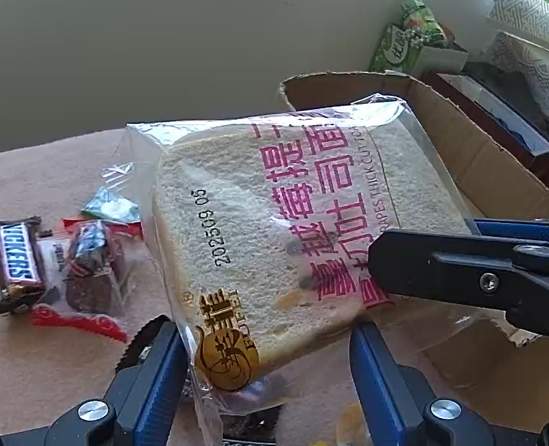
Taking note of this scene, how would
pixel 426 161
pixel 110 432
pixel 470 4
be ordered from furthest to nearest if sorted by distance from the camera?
pixel 470 4 > pixel 426 161 > pixel 110 432

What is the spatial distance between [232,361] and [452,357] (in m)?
0.17

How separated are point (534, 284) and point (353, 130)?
0.247 feet

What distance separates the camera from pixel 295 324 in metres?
0.10

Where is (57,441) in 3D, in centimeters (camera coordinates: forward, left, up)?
(6.3, 4.2, -4.2)

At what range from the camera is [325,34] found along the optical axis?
793 mm

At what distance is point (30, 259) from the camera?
201mm

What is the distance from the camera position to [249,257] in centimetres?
10.4

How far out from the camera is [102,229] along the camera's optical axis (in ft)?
0.69

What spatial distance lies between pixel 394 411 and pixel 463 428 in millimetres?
15

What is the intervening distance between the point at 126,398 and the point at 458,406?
7.1 centimetres

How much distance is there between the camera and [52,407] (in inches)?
6.56

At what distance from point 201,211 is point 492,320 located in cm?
15.8

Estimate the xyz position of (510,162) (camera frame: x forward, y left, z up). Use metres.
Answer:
(0.317, -0.208, 0.053)

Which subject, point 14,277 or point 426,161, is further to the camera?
point 14,277

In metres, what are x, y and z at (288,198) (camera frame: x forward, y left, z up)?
(0.114, -0.004, 0.007)

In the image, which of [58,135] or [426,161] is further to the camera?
[58,135]

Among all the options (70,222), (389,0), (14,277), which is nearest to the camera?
(14,277)

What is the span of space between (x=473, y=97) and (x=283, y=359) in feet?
3.10

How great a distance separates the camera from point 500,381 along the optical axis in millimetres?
231

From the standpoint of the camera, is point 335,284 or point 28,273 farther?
point 28,273

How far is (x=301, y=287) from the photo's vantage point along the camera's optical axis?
0.347 ft

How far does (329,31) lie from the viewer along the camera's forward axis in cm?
79.3
